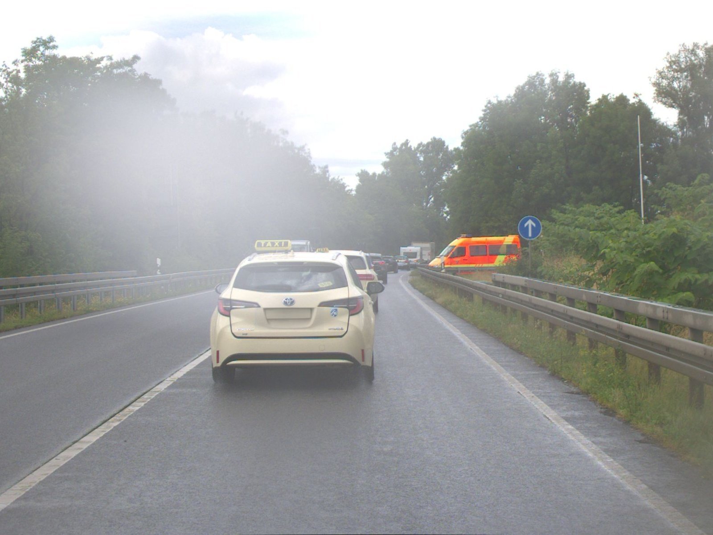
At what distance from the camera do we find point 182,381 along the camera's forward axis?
17.0 meters

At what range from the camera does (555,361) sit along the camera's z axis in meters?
19.4

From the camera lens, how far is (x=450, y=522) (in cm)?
836

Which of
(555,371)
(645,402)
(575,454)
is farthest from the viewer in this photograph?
(555,371)

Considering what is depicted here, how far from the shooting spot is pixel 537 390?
16.0 meters

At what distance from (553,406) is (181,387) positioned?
4.23 metres

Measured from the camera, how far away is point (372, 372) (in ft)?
51.4

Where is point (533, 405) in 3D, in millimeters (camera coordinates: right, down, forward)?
(1712, 1331, 14789)

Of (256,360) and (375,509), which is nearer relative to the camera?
(375,509)

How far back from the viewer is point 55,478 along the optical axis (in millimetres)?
9925

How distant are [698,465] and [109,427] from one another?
490 centimetres

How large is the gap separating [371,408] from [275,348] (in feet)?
3.79

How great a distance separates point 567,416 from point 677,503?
4.62 m

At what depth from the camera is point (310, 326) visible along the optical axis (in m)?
15.5

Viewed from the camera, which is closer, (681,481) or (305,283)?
(681,481)

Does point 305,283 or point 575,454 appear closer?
point 575,454

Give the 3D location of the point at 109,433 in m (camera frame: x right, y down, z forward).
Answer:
(-2.02, 1.34, 12.50)

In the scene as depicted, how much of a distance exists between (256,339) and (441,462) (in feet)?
16.6

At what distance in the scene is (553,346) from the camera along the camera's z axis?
20831 millimetres

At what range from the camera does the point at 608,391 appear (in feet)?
50.2

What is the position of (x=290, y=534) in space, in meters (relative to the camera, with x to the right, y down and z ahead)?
(-0.35, 1.40, 8.06)

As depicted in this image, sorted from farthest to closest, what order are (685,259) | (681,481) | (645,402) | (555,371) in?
(685,259)
(555,371)
(645,402)
(681,481)

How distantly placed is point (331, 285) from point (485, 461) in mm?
5137
